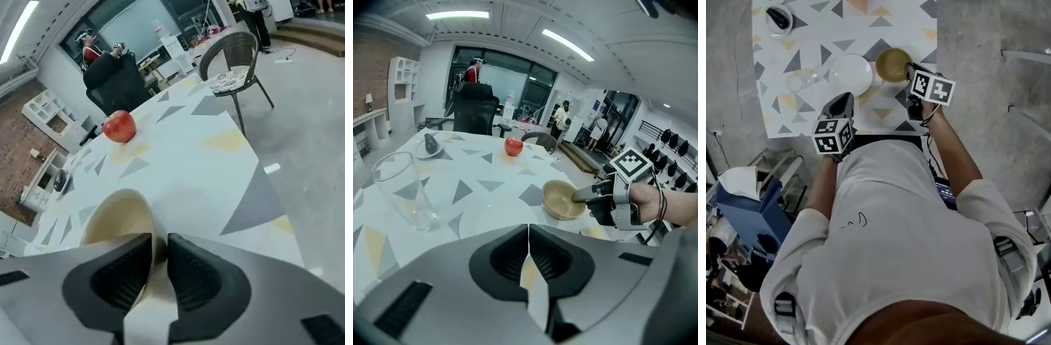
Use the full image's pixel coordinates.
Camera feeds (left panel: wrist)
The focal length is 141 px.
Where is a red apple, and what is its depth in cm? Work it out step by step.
Pixel: (121, 126)
Endpoints: (109, 139), (131, 116)
Size in pixels = sqrt((131 - 109)^2 + (139 - 116)^2) = 32 px
Physical size ≈ 7.6 cm
Depth = focal length * physical size / size in pixels = 141 * 7.6 / 32 = 33.5 cm
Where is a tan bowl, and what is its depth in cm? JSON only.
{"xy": [110, 217], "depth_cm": 15.0}
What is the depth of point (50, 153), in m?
2.837
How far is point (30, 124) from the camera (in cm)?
257.8
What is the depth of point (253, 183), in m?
0.118
